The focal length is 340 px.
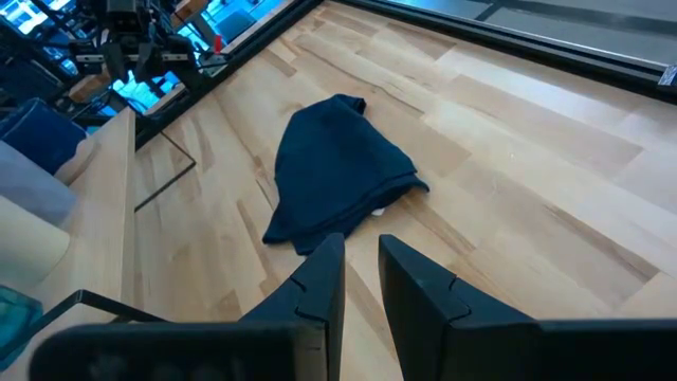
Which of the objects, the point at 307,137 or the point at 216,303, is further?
the point at 307,137

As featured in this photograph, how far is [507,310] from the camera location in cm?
6.4

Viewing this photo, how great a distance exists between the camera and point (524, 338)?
0.135 ft

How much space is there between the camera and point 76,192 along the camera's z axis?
426mm

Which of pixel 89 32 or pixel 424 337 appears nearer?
pixel 424 337

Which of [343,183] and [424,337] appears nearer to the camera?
[424,337]

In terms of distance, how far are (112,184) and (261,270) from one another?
197 mm

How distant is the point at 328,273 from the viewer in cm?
7.7

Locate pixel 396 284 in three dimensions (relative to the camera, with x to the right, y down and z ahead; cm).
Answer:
(1.5, 2.5, 8.9)

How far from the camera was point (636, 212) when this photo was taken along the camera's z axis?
0.904ft

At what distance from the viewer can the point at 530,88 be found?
1.286 ft

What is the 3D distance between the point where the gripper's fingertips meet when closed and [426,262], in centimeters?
2.8

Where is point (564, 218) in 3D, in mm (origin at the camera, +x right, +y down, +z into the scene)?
(198, 25, 297)

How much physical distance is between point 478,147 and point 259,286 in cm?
29.5

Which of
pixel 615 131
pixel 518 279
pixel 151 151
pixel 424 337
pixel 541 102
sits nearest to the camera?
pixel 424 337

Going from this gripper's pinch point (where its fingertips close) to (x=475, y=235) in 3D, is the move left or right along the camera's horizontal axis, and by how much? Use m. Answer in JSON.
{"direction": "right", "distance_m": 0.121}

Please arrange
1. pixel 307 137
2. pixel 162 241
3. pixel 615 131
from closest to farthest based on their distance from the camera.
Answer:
pixel 615 131 < pixel 307 137 < pixel 162 241

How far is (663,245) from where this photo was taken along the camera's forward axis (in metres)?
0.256

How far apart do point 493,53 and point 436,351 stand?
18.89 inches

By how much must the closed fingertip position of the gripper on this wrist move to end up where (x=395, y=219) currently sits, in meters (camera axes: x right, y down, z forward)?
(0.053, 0.014, 0.266)

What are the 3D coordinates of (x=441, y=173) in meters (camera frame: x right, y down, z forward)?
(0.116, -0.018, 0.382)

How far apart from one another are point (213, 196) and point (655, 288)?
1.755 feet

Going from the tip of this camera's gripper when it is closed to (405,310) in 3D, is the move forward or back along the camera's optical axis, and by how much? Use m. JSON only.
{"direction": "back", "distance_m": 0.027}

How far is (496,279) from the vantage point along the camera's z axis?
29.7 cm

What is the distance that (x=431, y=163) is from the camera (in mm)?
397

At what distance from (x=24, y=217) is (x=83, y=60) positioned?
1.131 feet

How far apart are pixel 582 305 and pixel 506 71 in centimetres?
28.8
